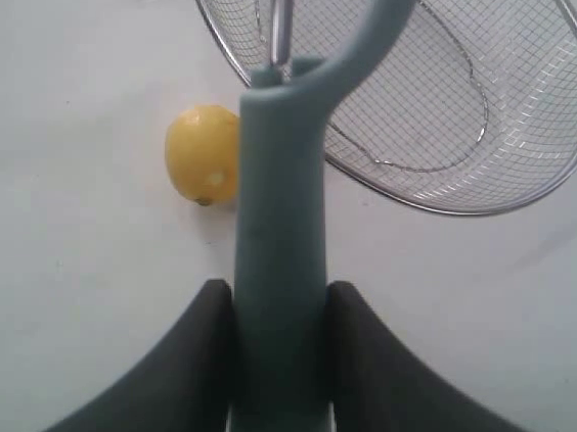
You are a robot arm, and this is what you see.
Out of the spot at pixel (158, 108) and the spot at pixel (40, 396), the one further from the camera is the spot at pixel (158, 108).
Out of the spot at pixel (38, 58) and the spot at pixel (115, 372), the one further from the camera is the spot at pixel (38, 58).
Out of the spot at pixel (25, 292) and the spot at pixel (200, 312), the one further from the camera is the spot at pixel (25, 292).
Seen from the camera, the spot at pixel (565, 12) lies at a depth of 0.331 meters.
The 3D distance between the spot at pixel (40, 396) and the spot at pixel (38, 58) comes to 0.232 meters.
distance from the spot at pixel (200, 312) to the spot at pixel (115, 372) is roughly 0.242 meters
